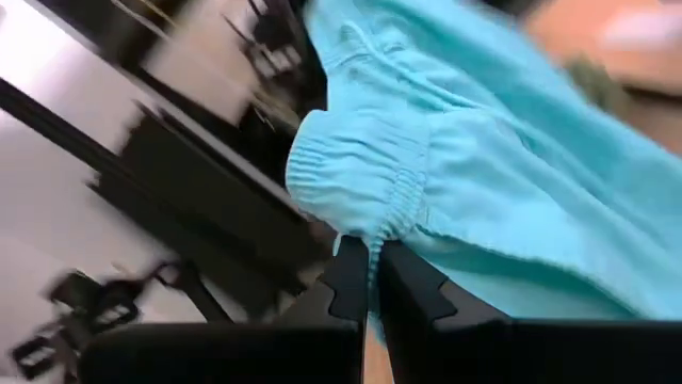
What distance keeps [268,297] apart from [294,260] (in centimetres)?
43.8

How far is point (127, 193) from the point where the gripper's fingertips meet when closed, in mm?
3165

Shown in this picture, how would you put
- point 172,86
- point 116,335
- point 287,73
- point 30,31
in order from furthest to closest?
point 172,86
point 30,31
point 287,73
point 116,335

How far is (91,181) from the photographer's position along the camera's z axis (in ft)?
8.81

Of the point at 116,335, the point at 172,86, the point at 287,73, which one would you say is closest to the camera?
the point at 116,335

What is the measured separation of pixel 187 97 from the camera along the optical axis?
3312 mm

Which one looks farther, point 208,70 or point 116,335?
point 208,70

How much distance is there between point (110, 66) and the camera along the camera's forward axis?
2.80m

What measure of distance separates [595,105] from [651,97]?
0.380 ft

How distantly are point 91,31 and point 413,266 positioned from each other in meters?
3.59

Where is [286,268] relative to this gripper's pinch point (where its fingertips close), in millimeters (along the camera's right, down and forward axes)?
(-510, 657, 3025)

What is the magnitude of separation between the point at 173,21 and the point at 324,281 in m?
3.75

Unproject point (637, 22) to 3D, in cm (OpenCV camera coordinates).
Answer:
(59.5, -34.2, 68.8)

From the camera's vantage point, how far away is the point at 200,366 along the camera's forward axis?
0.04 meters

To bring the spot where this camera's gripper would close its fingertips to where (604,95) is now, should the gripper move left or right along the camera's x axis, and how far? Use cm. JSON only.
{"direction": "right", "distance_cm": 39.6}

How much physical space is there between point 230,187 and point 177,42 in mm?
1463

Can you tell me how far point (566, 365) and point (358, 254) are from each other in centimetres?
5.4

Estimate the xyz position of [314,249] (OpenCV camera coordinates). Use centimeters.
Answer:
(-24.3, 51.0, 318.9)

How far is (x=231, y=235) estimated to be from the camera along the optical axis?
3016 mm

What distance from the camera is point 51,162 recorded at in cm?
257.5

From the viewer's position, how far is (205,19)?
316.0 cm

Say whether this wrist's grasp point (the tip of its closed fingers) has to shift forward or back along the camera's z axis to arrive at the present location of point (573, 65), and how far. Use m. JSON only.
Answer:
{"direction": "forward", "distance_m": 0.441}

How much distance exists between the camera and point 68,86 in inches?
105.14

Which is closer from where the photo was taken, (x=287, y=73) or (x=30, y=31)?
(x=287, y=73)

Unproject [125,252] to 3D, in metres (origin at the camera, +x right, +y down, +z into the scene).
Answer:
(-1.758, 0.477, 2.793)

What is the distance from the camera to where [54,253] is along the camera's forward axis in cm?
255.2

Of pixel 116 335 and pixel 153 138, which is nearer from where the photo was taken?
pixel 116 335
